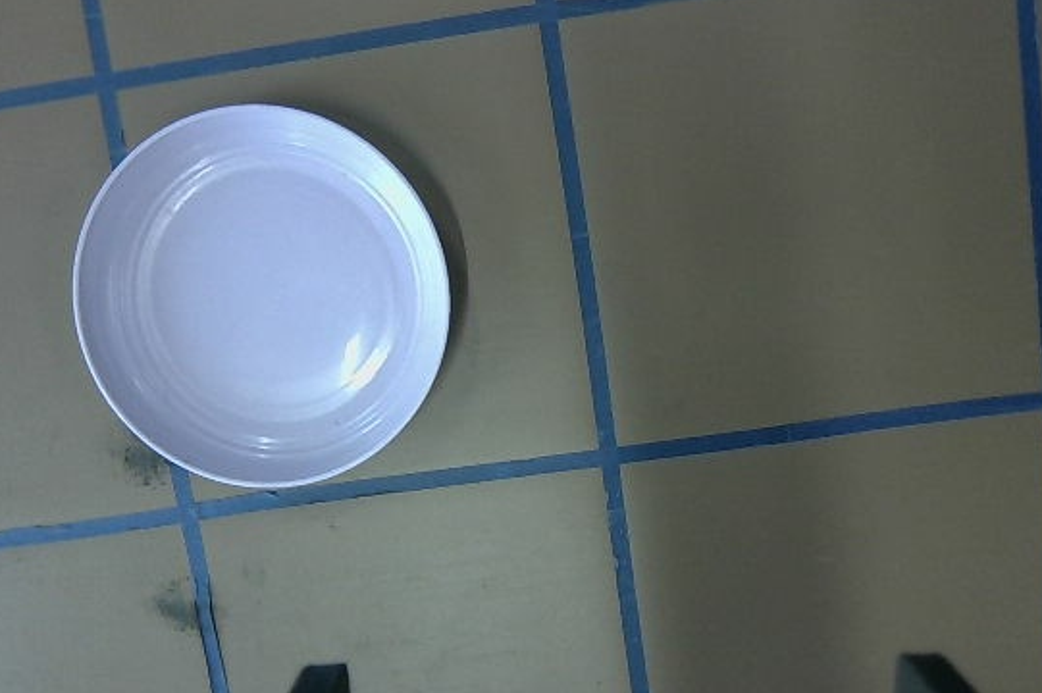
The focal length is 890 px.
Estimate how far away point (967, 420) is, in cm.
48.3
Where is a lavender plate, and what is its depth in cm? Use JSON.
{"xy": [264, 297], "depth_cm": 48.8}
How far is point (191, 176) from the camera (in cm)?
47.4
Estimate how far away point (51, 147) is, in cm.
48.6
